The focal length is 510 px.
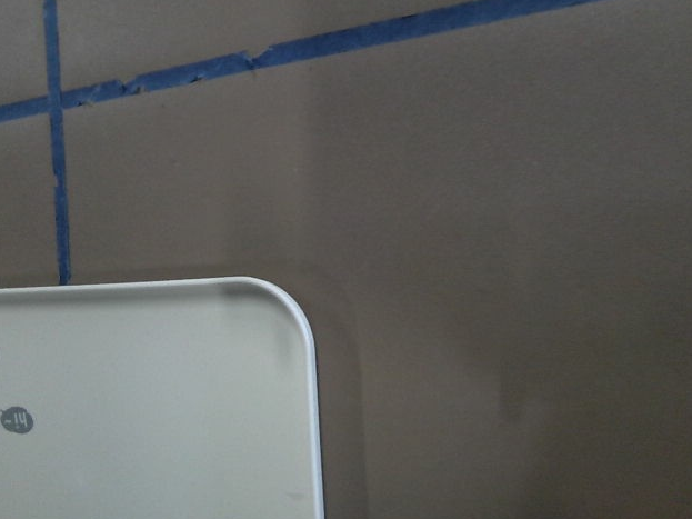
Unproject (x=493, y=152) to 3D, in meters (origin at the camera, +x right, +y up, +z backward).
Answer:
(0.060, 0.044, -0.209)

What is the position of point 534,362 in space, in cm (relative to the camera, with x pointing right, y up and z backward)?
(7.6, -4.2, -20.7)

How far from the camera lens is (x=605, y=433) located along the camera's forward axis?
0.651 feet

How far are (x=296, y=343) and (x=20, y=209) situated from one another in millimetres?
199

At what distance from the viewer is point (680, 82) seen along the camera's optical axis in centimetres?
18.4

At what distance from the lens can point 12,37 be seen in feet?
1.00

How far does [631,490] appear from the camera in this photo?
0.20 m

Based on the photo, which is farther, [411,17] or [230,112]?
[230,112]

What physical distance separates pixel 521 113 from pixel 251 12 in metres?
0.14

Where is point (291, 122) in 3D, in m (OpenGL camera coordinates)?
(-0.026, 0.064, -0.241)

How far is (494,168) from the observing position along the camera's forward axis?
0.686 ft

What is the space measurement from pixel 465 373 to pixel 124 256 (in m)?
0.19

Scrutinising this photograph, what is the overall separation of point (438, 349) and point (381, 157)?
0.287 feet

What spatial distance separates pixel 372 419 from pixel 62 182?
0.22 m

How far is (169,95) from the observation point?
266 mm

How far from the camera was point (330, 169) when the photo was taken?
235 millimetres

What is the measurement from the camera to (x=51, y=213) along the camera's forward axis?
0.30 meters

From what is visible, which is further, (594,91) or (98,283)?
(98,283)

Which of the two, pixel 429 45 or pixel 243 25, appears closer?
pixel 429 45

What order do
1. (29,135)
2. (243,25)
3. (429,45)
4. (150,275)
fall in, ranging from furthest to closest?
1. (29,135)
2. (150,275)
3. (243,25)
4. (429,45)

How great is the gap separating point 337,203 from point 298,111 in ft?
0.16

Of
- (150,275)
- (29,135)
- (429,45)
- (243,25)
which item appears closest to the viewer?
(429,45)

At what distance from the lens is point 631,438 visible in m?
0.20
